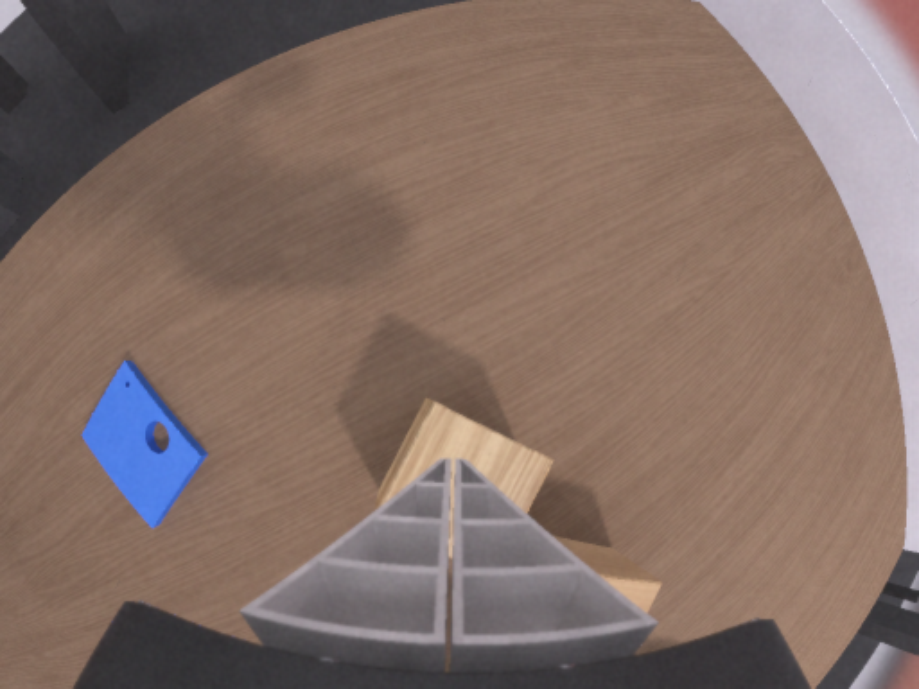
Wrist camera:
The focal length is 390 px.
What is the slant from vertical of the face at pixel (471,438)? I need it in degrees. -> 90 deg
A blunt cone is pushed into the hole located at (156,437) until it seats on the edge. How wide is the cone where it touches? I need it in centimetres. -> 2.0 cm
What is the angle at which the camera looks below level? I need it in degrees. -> 79 deg
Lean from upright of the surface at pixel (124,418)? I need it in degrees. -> 90 deg
